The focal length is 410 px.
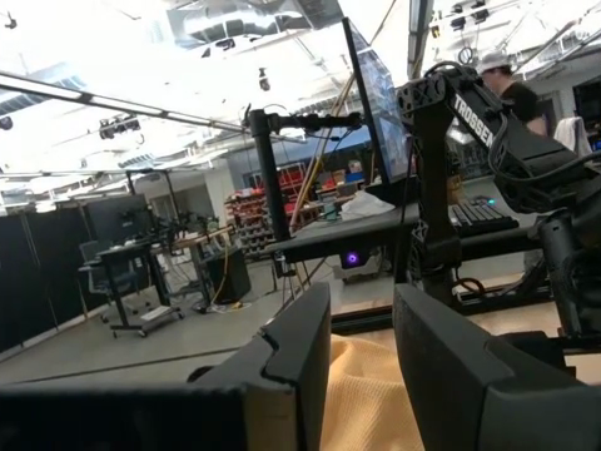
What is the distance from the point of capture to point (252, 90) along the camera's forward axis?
201.36 inches

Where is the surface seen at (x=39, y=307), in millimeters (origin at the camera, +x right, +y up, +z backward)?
(-2884, -911, -4628)

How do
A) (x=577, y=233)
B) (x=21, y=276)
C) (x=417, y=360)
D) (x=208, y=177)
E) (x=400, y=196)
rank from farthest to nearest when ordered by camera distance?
(x=208, y=177) → (x=21, y=276) → (x=400, y=196) → (x=577, y=233) → (x=417, y=360)

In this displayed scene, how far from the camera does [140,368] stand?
3.261 meters

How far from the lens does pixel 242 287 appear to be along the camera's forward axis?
455.8 centimetres

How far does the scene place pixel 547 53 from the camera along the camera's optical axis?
14.843 feet

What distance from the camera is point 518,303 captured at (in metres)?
0.674

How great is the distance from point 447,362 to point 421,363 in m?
0.014

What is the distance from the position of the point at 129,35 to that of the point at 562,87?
4.720 meters

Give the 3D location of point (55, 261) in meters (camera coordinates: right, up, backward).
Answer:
(-2.838, -0.418, -4.860)

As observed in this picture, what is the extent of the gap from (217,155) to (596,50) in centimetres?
472.4

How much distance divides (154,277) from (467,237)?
4152mm

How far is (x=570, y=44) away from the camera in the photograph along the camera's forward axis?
4476mm

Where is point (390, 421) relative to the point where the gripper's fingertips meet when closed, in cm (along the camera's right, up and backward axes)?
(7.1, -17.2, -28.0)

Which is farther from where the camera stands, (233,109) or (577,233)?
(233,109)

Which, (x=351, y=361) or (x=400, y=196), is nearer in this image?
(x=351, y=361)

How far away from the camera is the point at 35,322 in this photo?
14.971ft

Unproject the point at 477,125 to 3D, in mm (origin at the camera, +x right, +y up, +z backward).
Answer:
(208, 116, -462)

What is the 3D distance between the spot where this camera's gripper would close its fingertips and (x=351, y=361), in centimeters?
39.3

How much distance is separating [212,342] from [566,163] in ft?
11.146

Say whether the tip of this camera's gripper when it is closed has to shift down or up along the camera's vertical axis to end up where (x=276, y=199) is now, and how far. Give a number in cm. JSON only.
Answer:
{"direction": "up", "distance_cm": 9.4}

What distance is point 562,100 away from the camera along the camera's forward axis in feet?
15.023

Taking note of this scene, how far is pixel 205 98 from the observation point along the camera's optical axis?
5.207 m

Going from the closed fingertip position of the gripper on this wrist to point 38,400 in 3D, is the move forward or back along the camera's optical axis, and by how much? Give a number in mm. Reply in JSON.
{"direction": "back", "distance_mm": 72}

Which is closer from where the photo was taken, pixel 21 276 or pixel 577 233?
pixel 577 233

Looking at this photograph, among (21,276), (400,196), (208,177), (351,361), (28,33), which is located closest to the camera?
(351,361)

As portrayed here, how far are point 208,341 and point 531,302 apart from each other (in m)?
3.152
